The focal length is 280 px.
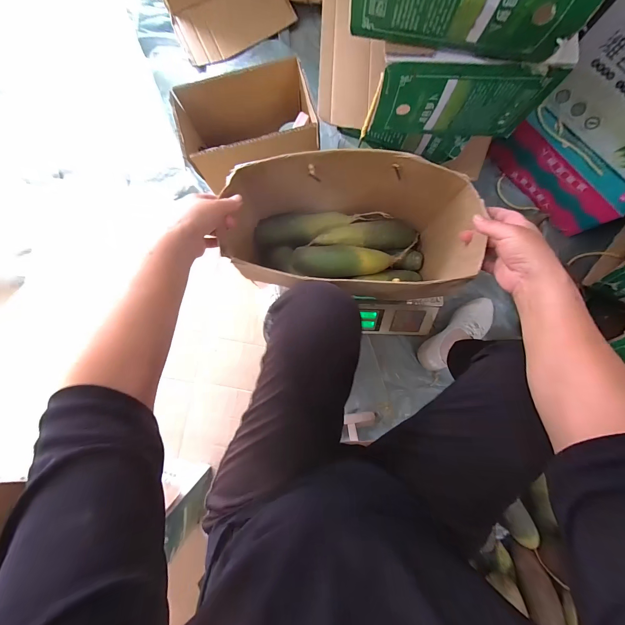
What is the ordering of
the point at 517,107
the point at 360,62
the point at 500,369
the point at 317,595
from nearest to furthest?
1. the point at 317,595
2. the point at 500,369
3. the point at 517,107
4. the point at 360,62

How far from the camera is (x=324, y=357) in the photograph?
363 mm

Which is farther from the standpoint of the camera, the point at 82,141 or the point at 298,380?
the point at 82,141

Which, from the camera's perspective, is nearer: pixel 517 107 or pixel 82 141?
pixel 517 107

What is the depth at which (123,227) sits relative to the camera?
0.92 meters

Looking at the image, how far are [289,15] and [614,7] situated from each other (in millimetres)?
748

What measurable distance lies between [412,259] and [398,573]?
0.51m

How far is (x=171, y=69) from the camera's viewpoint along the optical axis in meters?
0.79

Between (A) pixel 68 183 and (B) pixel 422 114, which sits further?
(A) pixel 68 183

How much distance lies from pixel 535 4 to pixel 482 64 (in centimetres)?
8.5

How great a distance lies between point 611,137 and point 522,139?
0.17 metres

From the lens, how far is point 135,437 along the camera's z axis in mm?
219

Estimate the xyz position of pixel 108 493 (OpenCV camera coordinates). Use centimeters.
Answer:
(-13.0, 11.5, 17.8)

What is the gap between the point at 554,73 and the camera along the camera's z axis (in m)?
0.40

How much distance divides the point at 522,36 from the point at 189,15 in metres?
0.94

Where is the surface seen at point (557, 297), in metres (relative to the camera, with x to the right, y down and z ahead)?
(0.253, -0.016, 0.289)

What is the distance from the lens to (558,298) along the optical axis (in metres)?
0.29

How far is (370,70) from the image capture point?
1.725 feet

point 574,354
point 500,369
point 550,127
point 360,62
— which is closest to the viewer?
point 574,354

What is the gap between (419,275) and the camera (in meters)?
0.61

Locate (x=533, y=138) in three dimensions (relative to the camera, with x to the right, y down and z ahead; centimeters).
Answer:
(54.6, -43.2, 69.3)

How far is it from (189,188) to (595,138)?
0.99 meters

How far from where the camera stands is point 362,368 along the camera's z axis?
2.507 ft
